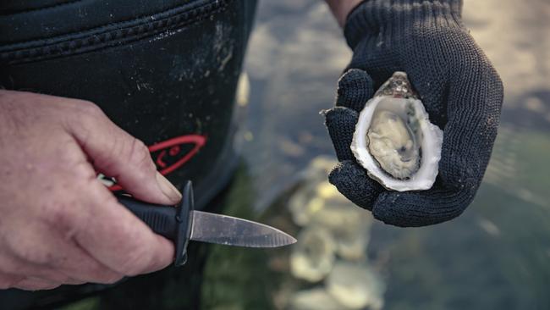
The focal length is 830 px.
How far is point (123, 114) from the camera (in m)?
0.575
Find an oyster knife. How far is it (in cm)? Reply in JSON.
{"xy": [203, 225], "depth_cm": 52.6}
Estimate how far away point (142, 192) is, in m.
0.501
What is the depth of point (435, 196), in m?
0.543
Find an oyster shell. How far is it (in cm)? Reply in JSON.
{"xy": [398, 138], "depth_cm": 61.2}
